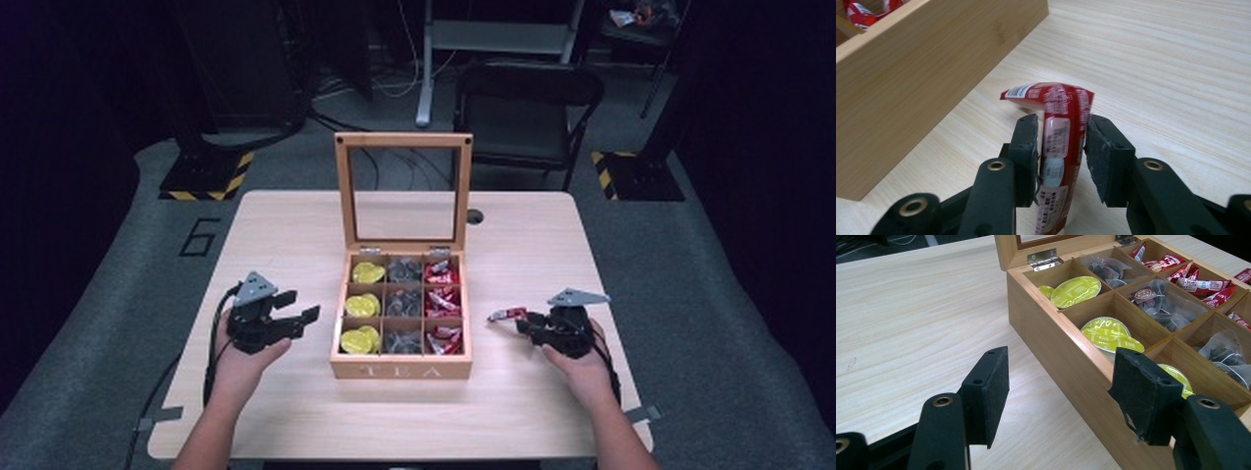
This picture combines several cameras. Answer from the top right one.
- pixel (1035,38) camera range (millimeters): 210
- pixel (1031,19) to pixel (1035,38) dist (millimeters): 19
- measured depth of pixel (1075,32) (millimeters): 206
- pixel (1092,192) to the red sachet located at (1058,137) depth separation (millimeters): 43
